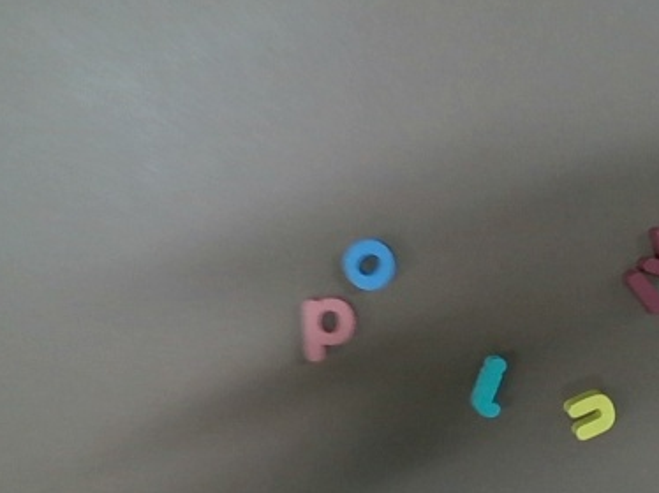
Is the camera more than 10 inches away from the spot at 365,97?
Yes
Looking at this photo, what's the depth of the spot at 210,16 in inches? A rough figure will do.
About 13 inches
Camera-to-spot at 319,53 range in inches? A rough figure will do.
About 13 inches
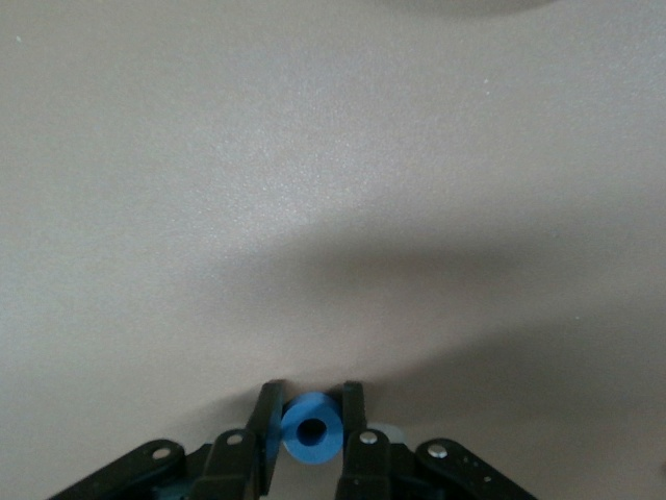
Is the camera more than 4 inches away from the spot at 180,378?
Yes
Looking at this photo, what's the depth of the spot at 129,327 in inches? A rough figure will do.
About 6 inches
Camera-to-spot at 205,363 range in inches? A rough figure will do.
About 6 inches
